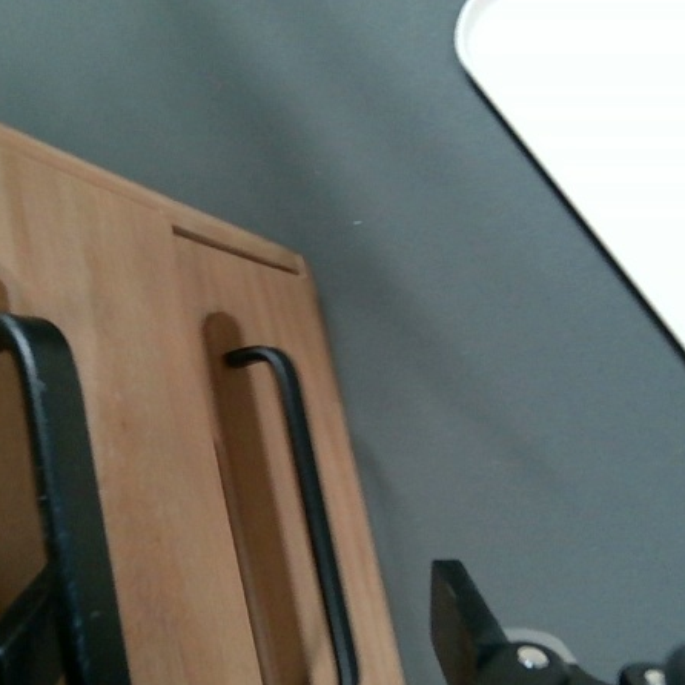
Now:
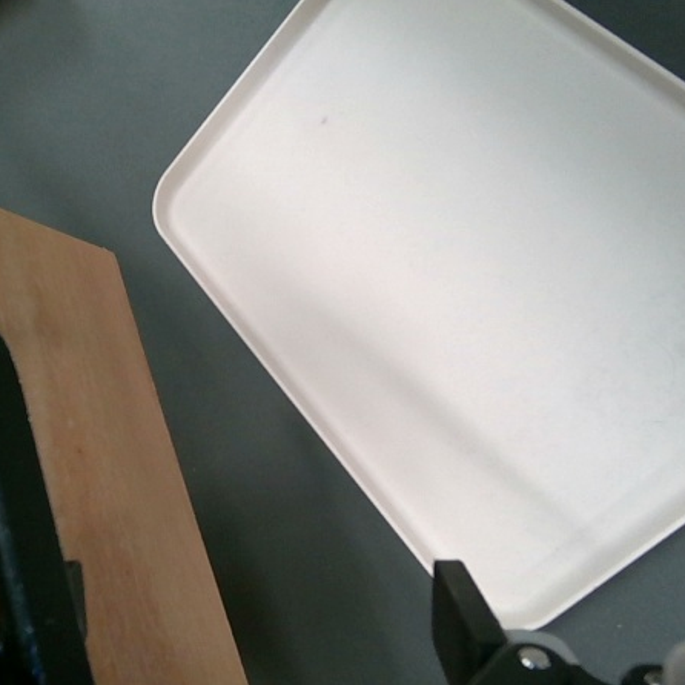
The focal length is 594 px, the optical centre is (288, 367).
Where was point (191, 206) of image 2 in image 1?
[509, 30]
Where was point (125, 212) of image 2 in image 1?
[408, 33]
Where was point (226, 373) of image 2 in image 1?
[529, 243]
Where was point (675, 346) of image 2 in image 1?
out of view
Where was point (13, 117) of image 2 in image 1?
out of view
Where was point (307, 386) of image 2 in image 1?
[649, 267]
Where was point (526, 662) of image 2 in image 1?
on the gripper
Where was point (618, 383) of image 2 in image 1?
out of view
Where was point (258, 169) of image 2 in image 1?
out of view
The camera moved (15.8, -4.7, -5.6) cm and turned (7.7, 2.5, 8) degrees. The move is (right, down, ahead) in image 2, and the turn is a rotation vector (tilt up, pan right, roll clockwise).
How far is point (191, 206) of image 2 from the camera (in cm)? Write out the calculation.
In image 1: (509, 30)
Lens distortion: small
Without the rotation = (509, 30) rotated by (-7.7, -2.5, -8) degrees = (427, 109)
Parallax in x = 427 - 191 = 236 px
Pixels from centre = 427 - 288 = 139 px
Depth = (focal length * move right - pixels from centre * move ahead) / parallax = (594 * 15.8 - 139 * (-5.6)) / 236 = (9385.2 - (-778.4)) / 236 = 10163.6 / 236 = 43.1 cm
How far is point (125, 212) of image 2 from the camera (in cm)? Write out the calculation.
In image 1: (408, 33)
Lens distortion: small
Without the rotation = (408, 33) rotated by (-7.7, -2.5, -8) degrees = (336, 122)
Parallax in x = 336 - 125 = 211 px
Pixels from centre = 336 - 288 = 48 px
Depth = (focal length * move right - pixels from centre * move ahead) / parallax = (594 * 15.8 - 48 * (-5.6)) / 211 = (9385.2 - (-268.8)) / 211 = 9654 / 211 = 45.8 cm
